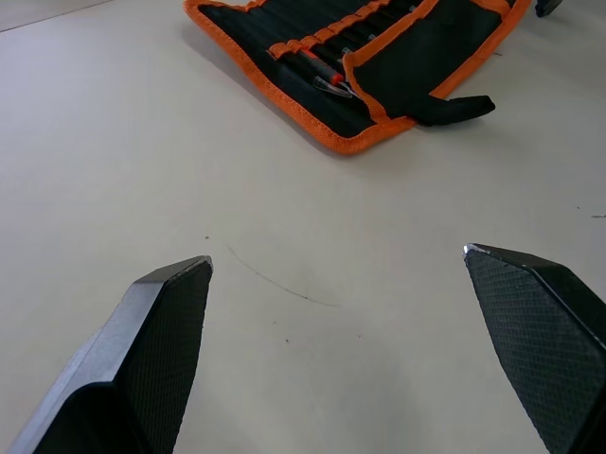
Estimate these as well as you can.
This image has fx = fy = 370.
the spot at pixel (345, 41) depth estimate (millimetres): 275
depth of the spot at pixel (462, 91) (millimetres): 271
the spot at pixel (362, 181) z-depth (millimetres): 215
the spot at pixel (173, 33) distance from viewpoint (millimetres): 278
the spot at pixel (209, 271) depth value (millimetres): 102
